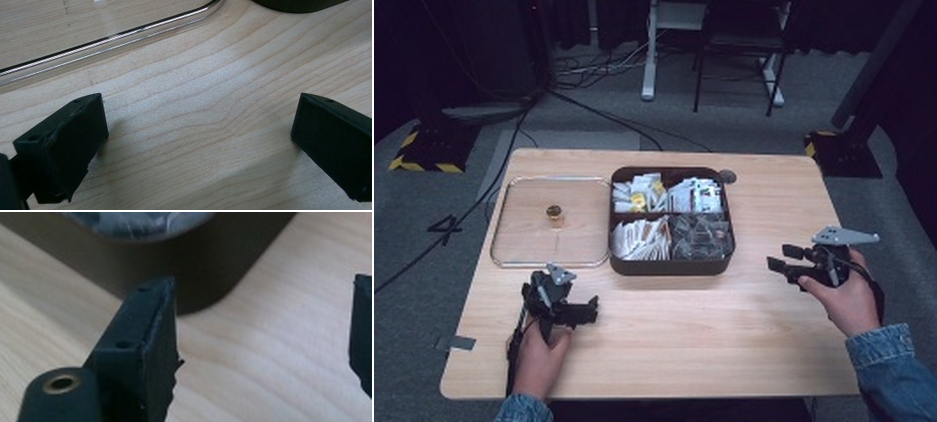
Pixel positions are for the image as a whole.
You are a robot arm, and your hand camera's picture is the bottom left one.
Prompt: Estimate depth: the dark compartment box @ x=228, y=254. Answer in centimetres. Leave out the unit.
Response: 20.3

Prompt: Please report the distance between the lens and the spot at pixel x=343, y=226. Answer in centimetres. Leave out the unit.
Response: 23.8

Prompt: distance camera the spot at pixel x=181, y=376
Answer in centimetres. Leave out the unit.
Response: 20.9

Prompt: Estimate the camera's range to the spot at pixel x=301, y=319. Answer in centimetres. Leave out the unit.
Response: 21.1

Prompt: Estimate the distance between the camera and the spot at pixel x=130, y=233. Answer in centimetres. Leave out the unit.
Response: 19.6

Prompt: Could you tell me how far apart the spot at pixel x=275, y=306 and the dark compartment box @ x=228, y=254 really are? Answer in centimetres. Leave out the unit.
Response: 4.1

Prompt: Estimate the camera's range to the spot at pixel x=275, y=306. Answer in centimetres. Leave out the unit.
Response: 21.9

